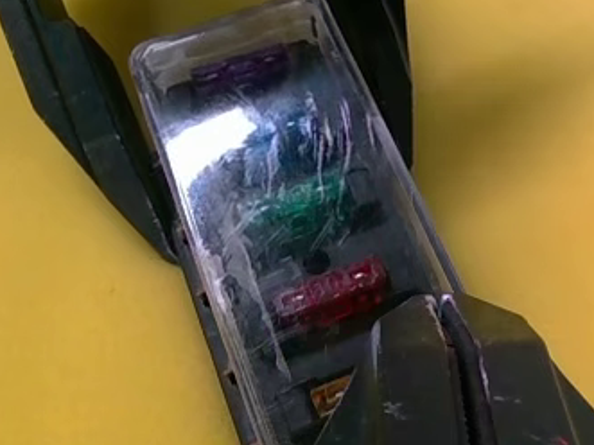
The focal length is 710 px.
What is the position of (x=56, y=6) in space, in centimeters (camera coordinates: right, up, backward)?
(-4.9, 4.5, -15.5)

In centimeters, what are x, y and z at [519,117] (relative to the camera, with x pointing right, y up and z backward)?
(5.1, 2.4, -15.9)

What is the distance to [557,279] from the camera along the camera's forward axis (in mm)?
140

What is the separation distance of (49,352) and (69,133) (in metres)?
0.043

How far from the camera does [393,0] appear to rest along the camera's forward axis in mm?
144

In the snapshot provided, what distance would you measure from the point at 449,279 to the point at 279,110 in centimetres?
4.3

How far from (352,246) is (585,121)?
72 mm

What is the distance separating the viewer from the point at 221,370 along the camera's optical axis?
0.443ft

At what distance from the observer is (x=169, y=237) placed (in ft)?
0.480

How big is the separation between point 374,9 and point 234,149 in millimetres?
44

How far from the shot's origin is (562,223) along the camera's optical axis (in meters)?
0.146

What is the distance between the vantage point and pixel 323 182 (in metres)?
0.124

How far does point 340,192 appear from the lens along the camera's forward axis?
12.4 centimetres

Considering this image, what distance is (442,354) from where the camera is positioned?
74mm

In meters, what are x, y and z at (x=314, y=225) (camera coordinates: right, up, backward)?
(0.003, 0.000, -0.122)

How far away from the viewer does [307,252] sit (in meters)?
0.121

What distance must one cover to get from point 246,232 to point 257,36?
0.037 metres

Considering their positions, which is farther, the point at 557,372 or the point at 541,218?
the point at 541,218

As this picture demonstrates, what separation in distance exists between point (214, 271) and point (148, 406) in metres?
0.034

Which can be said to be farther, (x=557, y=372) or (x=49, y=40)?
(x=49, y=40)
